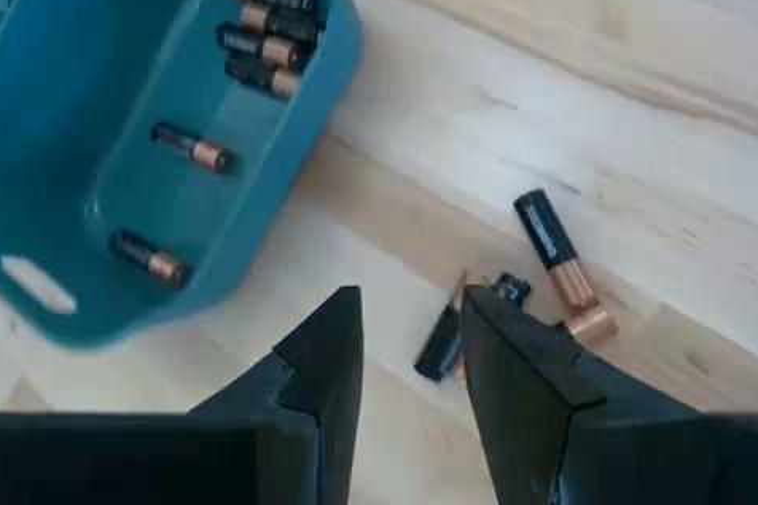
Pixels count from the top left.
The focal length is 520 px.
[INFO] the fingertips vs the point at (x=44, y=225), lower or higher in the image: lower
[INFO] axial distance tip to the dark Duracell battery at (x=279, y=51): 17 cm
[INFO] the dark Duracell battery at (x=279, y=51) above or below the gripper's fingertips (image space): above
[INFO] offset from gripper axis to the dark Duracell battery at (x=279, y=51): left by 5 cm and up by 5 cm
